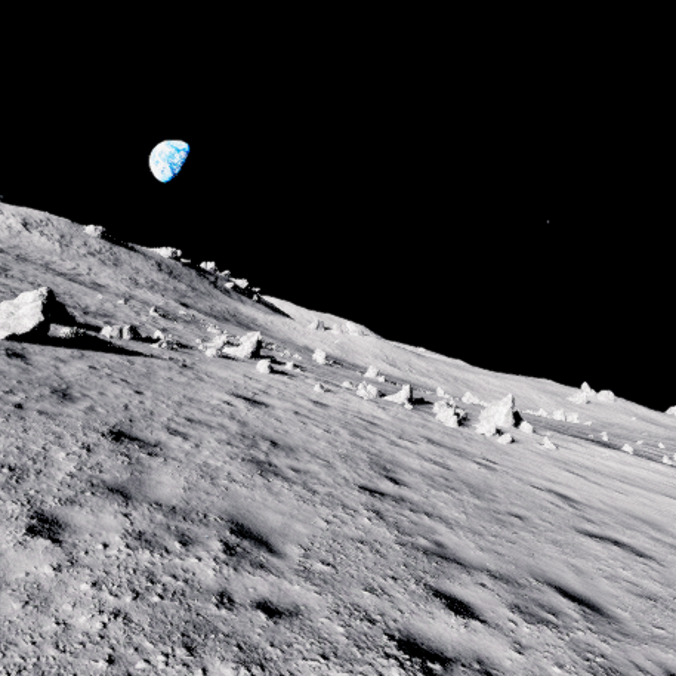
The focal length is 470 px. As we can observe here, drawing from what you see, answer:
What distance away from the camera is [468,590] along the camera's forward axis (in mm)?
5105

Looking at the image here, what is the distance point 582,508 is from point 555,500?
584 millimetres

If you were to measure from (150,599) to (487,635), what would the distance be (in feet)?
10.1

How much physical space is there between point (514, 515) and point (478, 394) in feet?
235

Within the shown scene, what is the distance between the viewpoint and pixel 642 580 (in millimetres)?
6512

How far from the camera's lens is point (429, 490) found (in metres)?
8.73

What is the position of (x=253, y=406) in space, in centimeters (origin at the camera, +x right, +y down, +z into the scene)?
(-221, 194, 1298)

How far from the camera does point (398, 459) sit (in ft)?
34.8

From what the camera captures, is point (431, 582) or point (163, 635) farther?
point (431, 582)

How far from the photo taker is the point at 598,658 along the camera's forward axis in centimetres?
423

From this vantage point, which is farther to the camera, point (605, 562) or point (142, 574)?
point (605, 562)

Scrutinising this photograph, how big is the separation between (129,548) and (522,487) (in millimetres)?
8831

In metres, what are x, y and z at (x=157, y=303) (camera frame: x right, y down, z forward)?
(-19.22, -3.27, 53.74)

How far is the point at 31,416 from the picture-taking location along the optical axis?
7.65 metres

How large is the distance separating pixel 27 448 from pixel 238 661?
4.51 meters

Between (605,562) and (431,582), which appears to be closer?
(431,582)

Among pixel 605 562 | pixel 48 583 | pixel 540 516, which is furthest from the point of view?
pixel 540 516

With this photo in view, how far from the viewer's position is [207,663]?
325 cm

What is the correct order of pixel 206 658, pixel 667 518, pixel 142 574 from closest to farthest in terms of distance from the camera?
pixel 206 658
pixel 142 574
pixel 667 518

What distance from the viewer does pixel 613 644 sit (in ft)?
15.1

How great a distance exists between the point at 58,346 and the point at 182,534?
11566 millimetres

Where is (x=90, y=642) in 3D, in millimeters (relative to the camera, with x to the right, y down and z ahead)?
(-1656, 2087, 3232)

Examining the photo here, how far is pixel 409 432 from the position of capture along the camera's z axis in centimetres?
1426
